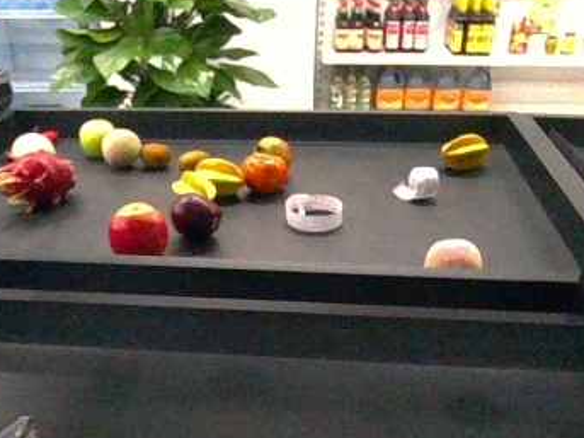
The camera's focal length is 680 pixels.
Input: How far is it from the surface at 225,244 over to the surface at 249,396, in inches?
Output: approximately 14.6 inches
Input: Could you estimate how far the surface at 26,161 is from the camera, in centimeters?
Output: approximately 119.4 centimeters
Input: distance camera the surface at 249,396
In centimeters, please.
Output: approximately 76.5 centimeters
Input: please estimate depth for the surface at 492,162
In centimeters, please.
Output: approximately 140.6 centimeters
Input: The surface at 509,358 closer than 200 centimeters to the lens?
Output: yes
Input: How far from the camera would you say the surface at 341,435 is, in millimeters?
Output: approximately 712 millimeters
